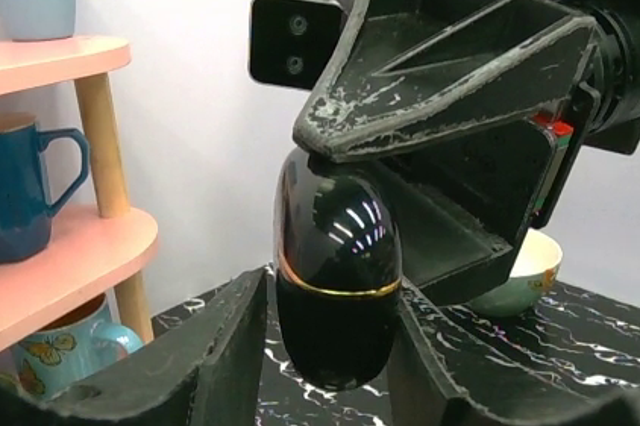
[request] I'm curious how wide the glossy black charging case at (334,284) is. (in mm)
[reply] 24
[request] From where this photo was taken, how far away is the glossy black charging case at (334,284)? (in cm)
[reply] 10.6
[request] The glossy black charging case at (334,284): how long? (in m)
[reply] 0.043
